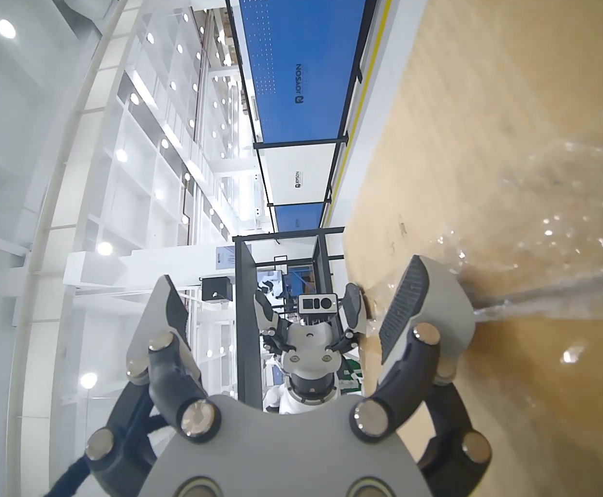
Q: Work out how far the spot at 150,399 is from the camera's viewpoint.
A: 7.4 cm
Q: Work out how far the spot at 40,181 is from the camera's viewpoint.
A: 258.4 cm
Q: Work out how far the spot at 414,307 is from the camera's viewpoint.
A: 8.2 cm
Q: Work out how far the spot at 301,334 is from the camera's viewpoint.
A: 28.2 cm
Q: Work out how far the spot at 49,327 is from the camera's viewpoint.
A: 241.5 cm
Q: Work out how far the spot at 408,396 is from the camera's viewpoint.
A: 6.3 cm
